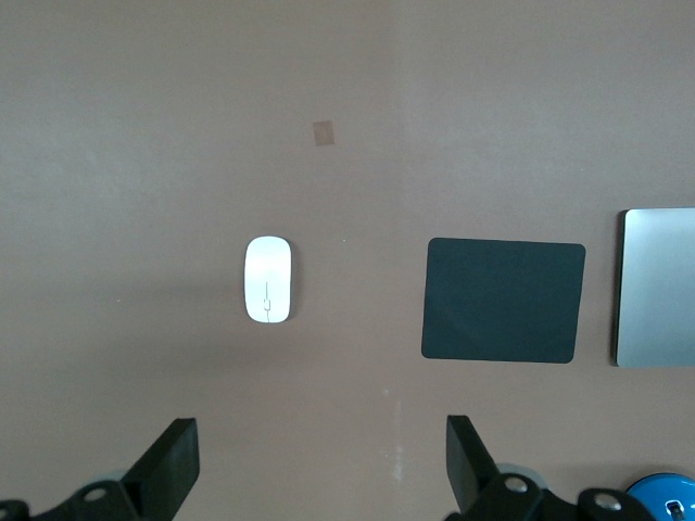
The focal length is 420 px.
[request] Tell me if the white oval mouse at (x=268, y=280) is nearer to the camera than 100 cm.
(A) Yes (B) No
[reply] A
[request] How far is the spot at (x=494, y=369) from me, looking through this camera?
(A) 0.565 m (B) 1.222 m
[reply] A
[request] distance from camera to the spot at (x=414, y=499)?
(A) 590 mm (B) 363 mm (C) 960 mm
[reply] A
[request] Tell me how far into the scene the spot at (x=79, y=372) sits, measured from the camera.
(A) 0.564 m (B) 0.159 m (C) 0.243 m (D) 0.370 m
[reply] A
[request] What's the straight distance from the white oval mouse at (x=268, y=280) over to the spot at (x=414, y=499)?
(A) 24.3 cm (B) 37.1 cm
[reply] B
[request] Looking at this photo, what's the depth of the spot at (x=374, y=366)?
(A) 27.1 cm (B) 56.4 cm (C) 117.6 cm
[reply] B
